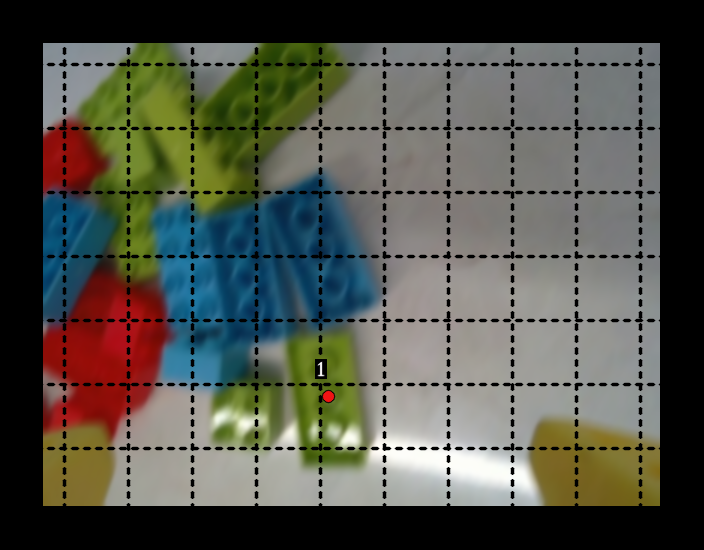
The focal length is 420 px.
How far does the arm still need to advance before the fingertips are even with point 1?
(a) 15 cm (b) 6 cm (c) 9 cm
(c) 9 cm
